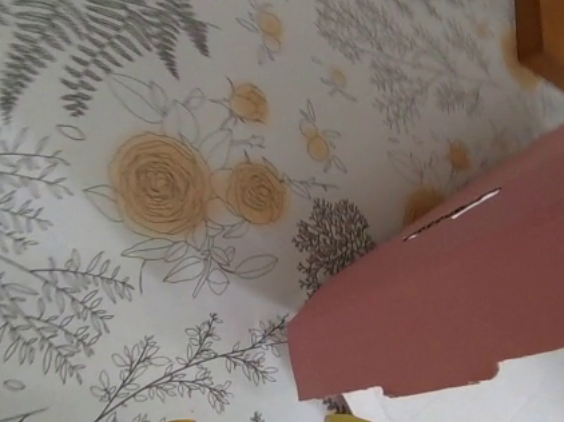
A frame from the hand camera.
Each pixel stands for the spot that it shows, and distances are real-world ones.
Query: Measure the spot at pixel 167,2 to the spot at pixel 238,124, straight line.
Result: roughly 5.7 cm
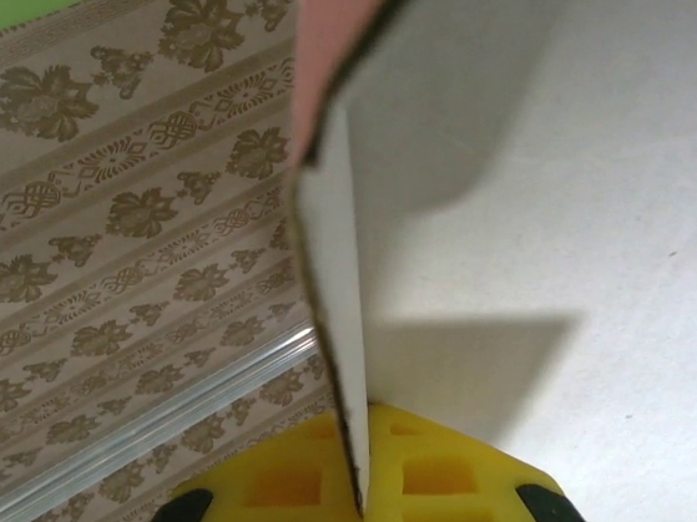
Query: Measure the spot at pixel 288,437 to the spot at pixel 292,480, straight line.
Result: roughly 0.8 cm
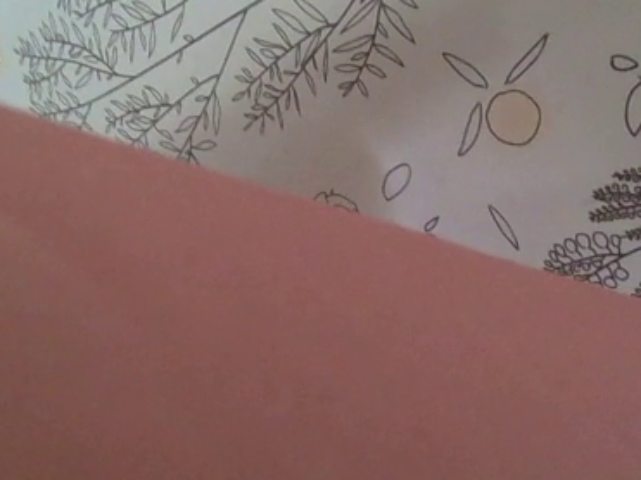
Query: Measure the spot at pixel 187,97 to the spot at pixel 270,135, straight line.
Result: roughly 2.6 cm
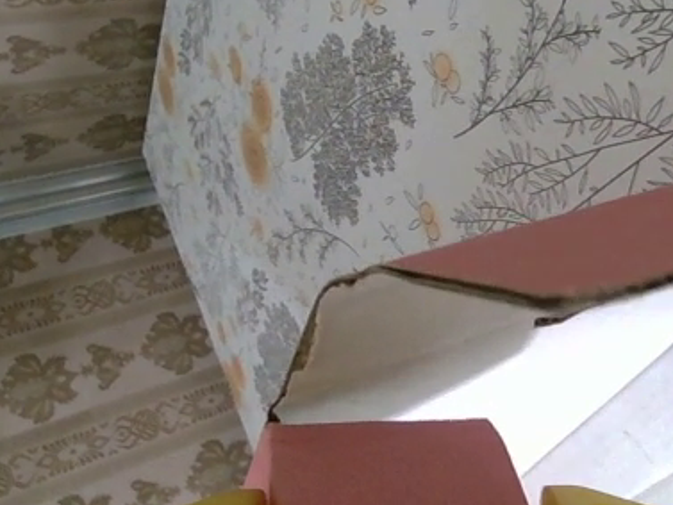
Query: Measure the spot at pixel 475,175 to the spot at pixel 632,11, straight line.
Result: roughly 8.8 cm
